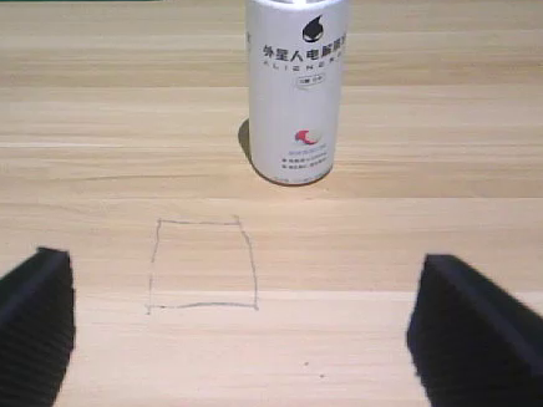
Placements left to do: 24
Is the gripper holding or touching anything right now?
No, the gripper's dark fingers are open with nothing between them.
How much is the distance from the point at (97,212) to the pencilled square @ (202,264)? A rough figure will do.
My estimate is 9 cm.
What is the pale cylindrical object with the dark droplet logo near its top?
A drink can
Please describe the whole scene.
A white can with dark printing stands on a light wooden surface, near the top of the view. In front of it, a rough four-sided outline is drawn on the wood. Two blurry dark gripper fingers show at the lower left and right edges.
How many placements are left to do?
24 placements
